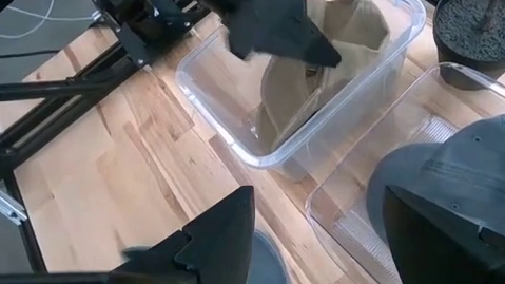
Prompt: In a left-right mirrored copy of the photo, which side of the grey hat at (483, 174) is the tan hat at (317, 84) on, right or left?
Response: right

Prompt: Knock the tan hat at (317, 84) into the grey hat at (483, 174): which way does the grey hat at (483, 174) go on camera, left or right?
Response: right

